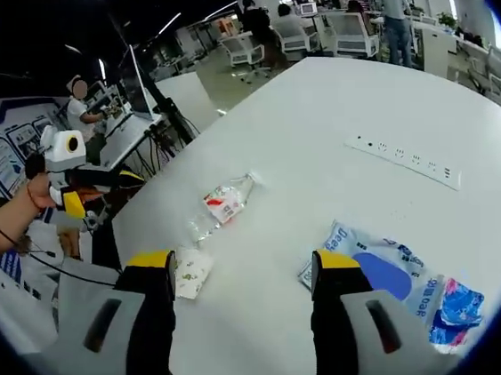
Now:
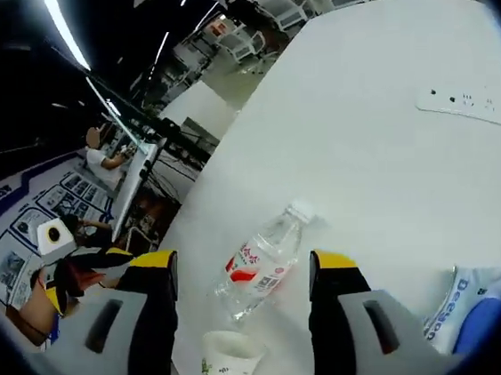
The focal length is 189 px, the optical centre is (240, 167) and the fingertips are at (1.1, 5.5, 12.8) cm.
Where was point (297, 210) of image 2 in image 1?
[253, 175]
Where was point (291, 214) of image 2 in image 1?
[249, 177]
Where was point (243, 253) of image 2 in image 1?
[217, 190]
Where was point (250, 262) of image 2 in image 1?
[221, 195]
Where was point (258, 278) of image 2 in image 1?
[223, 205]
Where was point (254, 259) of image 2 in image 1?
[223, 193]
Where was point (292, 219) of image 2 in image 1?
[249, 179]
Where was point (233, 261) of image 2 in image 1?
[209, 195]
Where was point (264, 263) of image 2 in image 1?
[229, 196]
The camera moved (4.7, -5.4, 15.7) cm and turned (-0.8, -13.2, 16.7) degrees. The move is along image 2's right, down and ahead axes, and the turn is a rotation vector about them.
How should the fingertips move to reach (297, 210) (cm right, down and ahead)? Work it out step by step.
Same point in image 1: (253, 175)
Lens distortion: small
With the camera's turn undone = (253, 175) rotated by (0.8, 13.2, -16.7) degrees = (299, 162)
Parallax in y = 162 - 210 = -48 px
Pixels from centre = 162 - 167 = -5 px
Depth = (focal length * move down - pixels from centre * move ahead) / parallax = (189 * (-5.4) - (-5) * 15.7) / (-48) = (-1020.6 - (-78.5)) / (-48) = -942.1 / (-48) = 19.6 cm
Right of the camera ≈ 6.3 cm
Down from the camera ≈ 4.7 cm
Offset = (right, down, depth) - fingertips = (6.3, 4.7, 19.6) - (1.1, 5.5, 12.8) = (5.2, -0.8, 6.8) cm
Would the fingertips close on that exact spot? no
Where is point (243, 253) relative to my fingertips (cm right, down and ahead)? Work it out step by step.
Same point in image 1: (217, 190)
Lens distortion: too large to triangulate
Estimated depth ≈ 18.5 cm
Right of the camera ≈ 0.3 cm
Down from the camera ≈ 9.1 cm
Offset = (right, down, depth) - fingertips = (0.3, 9.1, 18.5) - (1.1, 5.5, 12.8) = (-0.8, 3.6, 5.7) cm
Would the fingertips close on that exact spot? no
